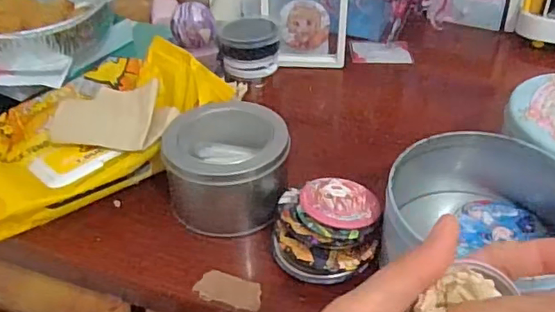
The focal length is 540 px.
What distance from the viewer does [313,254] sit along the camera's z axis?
0.348 meters

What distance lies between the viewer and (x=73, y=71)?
0.504 m

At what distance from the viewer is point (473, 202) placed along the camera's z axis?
0.404 metres

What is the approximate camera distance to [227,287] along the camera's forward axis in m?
0.360

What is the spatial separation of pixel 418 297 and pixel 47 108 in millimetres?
362

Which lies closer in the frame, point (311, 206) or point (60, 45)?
point (311, 206)

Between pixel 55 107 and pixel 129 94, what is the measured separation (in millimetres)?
63

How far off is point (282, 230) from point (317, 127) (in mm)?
283

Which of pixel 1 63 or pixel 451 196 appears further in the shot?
pixel 1 63

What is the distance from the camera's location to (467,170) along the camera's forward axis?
1.288 feet

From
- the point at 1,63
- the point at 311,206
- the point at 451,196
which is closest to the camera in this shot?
the point at 311,206

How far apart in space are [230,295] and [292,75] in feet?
1.046

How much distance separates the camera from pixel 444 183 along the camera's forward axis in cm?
40.1

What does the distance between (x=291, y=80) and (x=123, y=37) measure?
0.181m

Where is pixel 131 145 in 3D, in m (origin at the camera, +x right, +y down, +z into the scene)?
(-0.105, -0.008, 0.411)

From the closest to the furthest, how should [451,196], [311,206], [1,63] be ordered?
1. [311,206]
2. [451,196]
3. [1,63]

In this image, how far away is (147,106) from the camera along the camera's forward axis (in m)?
0.424

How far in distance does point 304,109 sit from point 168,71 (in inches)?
7.58

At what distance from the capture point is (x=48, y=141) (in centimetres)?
44.4

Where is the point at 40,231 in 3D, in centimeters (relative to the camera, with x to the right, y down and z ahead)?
(-16.7, 5.4, 41.4)

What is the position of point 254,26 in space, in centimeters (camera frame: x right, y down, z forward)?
(-2.2, -13.0, 54.2)

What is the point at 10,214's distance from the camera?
38.0 cm

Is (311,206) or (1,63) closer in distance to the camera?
(311,206)
